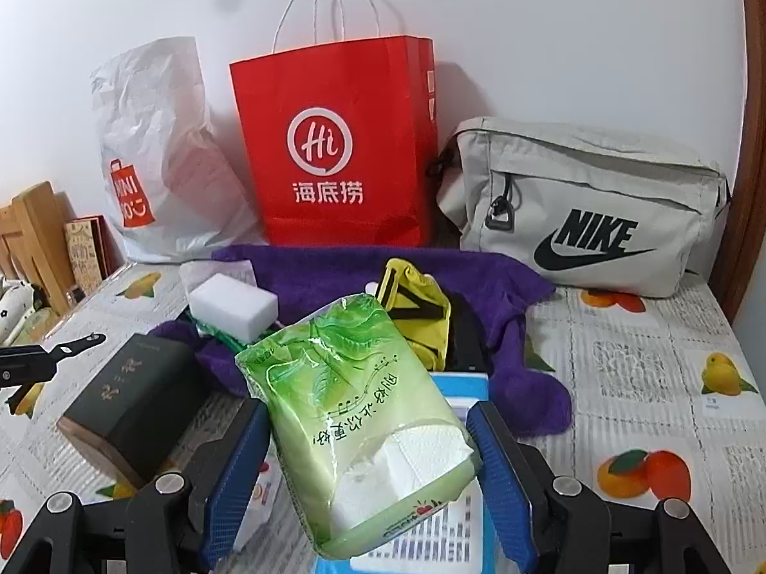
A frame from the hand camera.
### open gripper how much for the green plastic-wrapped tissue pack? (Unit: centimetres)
4.9 cm

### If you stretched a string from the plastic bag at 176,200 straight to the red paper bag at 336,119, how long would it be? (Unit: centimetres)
23.5 cm

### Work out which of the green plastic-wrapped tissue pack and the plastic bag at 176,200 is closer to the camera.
the green plastic-wrapped tissue pack

